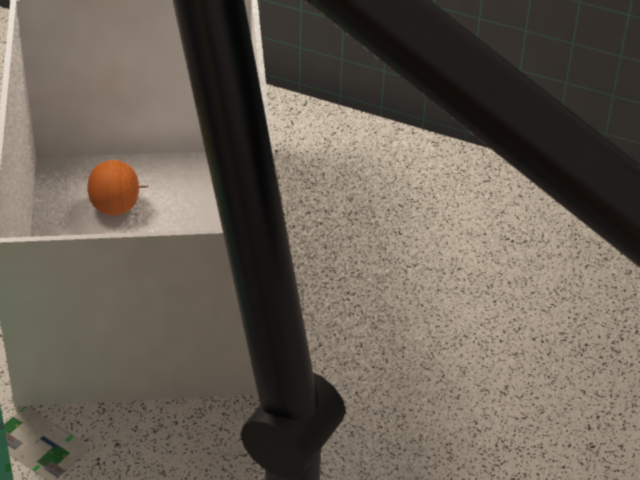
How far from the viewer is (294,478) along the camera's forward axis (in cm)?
128.9

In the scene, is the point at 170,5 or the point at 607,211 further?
the point at 170,5

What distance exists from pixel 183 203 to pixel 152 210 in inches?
1.42

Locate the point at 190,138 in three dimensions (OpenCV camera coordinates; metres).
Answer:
(-0.149, -0.117, 1.796)

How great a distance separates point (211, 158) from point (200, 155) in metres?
0.712

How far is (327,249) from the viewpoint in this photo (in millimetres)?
1699

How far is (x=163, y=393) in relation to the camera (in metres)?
1.531

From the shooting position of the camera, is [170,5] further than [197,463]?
Yes

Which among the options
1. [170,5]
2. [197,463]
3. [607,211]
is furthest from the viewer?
[170,5]

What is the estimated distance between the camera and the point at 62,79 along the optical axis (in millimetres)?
1722

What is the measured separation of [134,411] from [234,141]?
0.519 meters

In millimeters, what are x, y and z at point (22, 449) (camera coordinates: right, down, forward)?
(-284, 200, 1485)

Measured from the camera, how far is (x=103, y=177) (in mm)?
1687

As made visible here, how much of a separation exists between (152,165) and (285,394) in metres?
0.624

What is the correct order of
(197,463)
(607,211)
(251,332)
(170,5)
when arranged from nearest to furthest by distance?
(607,211) < (251,332) < (197,463) < (170,5)

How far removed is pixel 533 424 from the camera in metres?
1.525

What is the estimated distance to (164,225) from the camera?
1716 mm

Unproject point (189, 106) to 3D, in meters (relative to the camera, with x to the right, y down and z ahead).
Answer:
(-0.148, -0.151, 1.764)

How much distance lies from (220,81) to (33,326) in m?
0.487

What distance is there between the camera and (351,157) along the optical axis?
1.814 m

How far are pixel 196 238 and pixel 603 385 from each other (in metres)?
0.456

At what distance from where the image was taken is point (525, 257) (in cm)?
169.8

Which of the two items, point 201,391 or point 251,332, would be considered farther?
point 201,391
